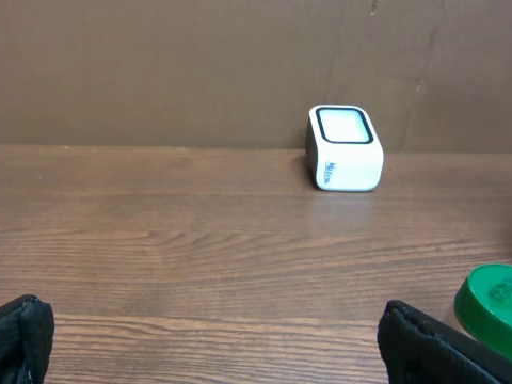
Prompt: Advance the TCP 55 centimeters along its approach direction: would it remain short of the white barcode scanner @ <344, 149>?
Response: no

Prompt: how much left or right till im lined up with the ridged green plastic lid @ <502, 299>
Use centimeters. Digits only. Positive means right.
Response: +18.2

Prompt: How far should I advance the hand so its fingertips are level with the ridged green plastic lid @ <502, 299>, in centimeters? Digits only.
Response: 9.2

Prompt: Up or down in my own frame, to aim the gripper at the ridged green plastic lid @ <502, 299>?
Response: down

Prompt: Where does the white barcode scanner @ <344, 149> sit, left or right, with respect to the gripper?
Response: right

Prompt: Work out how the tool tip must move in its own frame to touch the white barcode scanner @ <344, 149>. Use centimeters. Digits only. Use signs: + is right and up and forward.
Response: (+18.1, -8.2, +37.9)

